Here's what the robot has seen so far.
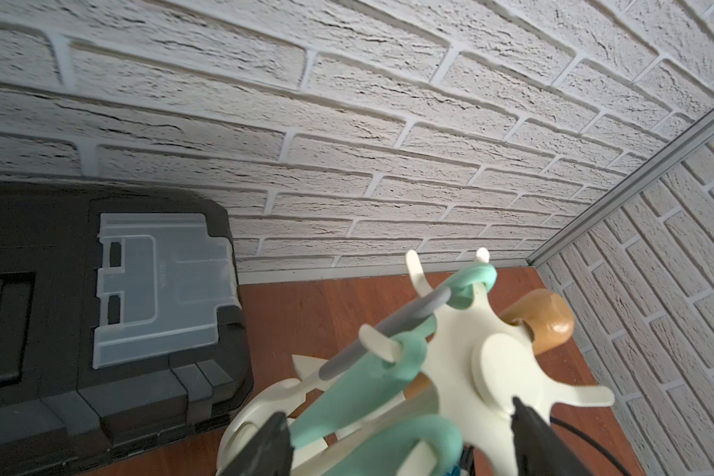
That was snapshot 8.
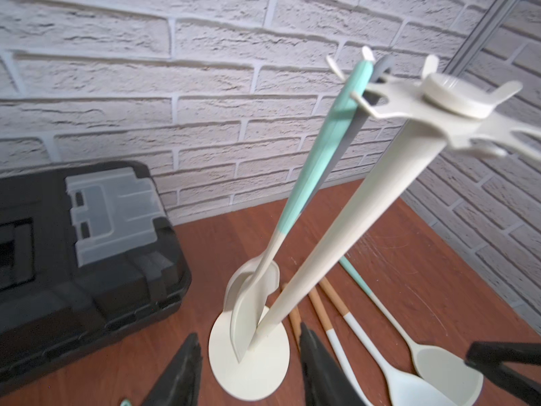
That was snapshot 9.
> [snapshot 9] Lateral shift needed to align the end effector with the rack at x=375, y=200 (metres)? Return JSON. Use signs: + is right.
{"right_m": 0.066}
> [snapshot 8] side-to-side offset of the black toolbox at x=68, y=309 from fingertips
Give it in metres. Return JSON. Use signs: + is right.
{"right_m": -0.253}
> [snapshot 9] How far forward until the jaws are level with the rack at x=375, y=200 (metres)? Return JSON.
{"result_m": 0.049}
